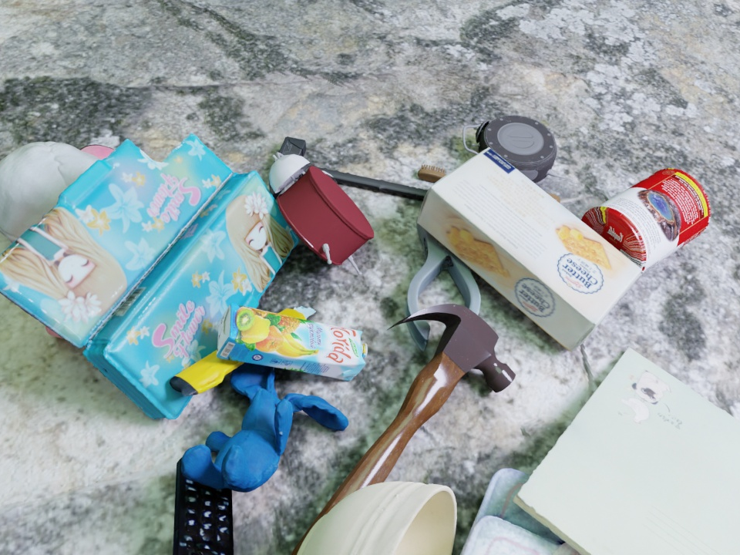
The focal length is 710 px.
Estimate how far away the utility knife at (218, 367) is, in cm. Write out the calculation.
Edges: (177, 391), (313, 308)
Physical size across the view ≈ 13.9 cm
Apparent size = √((313 − 177)² + (391 − 308)²) = 159 px
Depth = focal length × physical size / apparent size = 710 × 13.9 / 159 = 62.1 cm
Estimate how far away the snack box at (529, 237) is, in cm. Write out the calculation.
Edges: (442, 178), (607, 314)
Physical size across the view ≈ 21.5 cm
Apparent size = √((607 − 442)² + (314 − 178)²) = 214 px
Depth = focal length × physical size / apparent size = 710 × 21.5 / 214 = 71.3 cm
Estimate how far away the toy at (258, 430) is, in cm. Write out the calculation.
Edges: (271, 367), (200, 483)
Physical size across the view ≈ 10.6 cm
Apparent size = √((271 − 200)² + (483 − 367)²) = 136 px
Depth = focal length × physical size / apparent size = 710 × 10.6 / 136 = 55.3 cm
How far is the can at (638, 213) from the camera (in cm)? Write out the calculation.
Edges: (607, 241), (700, 184)
Physical size across the view ≈ 11.7 cm
Apparent size = √((700 − 607)² + (241 − 184)²) = 109 px
Depth = focal length × physical size / apparent size = 710 × 11.7 / 109 = 76.2 cm
